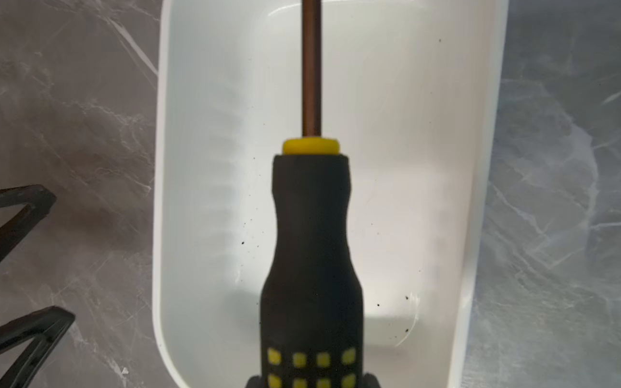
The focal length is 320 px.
- What depth would a depth sensor at the camera report for the screwdriver at <309, 237>? Reply in plain English.
- The picture puts the screwdriver at <309, 237> at a depth of 7.4 cm.
- Tell me how far into the scene the point at <134, 275> sits, measured from the camera. Reply in plain English.
- The distance between the lens and the point at <134, 275> is 27.6 cm.
- Is it the point at <142, 381> or the point at <4, 178> that's farther from the camera? Reply in plain English.
- Given the point at <142, 381> and the point at <4, 178>, the farther one from the lens is the point at <4, 178>.
- From where this photo was taken, how far away is the point at <45, 250>? Reply in plain English.
- The picture puts the point at <45, 250> at a depth of 31.1 cm.
- Which of these is closer to the viewer: the point at <32, 144> or the point at <474, 323>? Reply in plain English.
- Of the point at <32, 144> and the point at <474, 323>, nearest the camera position is the point at <474, 323>.
- Tell me the distance from the camera to the point at <423, 323>. Reply in plain English.
- From the lens, the point at <423, 323> is about 19.6 cm away.
